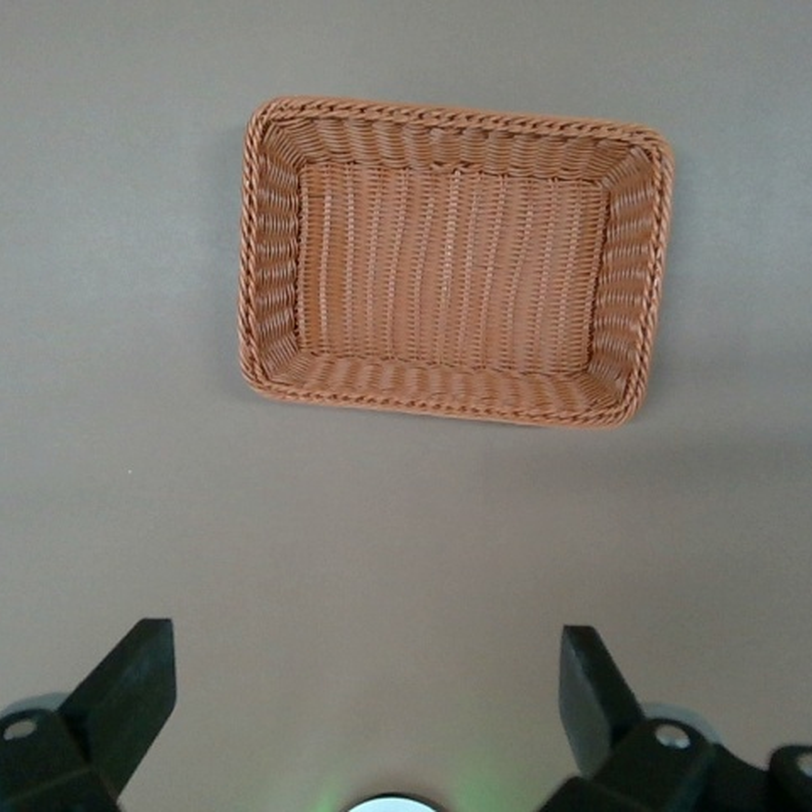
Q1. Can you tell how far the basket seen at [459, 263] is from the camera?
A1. Seen from the camera, the basket seen at [459, 263] lies at a depth of 0.591 meters.

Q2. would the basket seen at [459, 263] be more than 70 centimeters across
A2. No.

